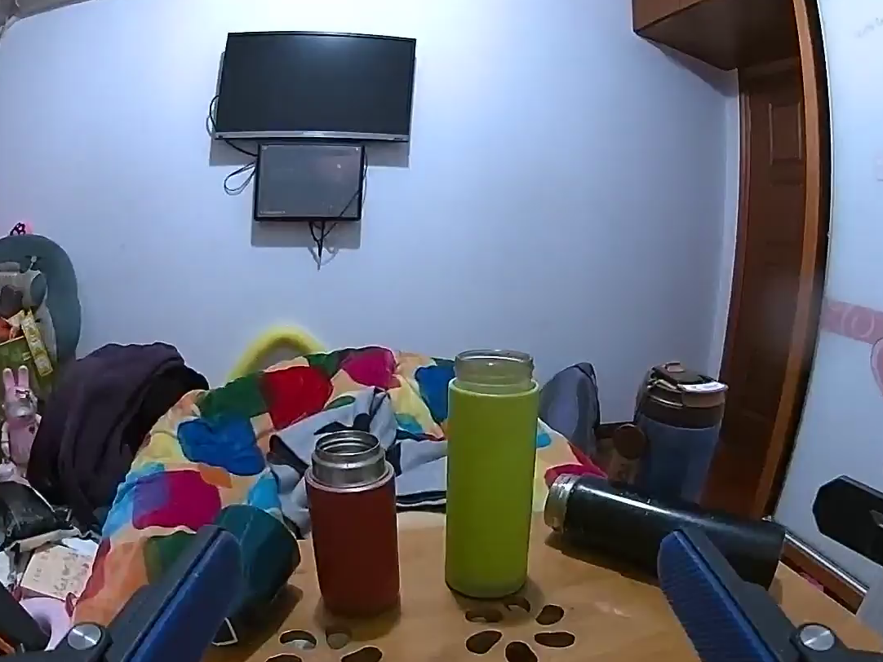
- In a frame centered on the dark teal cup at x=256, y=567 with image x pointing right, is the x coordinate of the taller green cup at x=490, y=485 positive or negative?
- Positive.
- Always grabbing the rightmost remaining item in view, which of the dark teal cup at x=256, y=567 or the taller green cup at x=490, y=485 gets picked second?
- The dark teal cup.
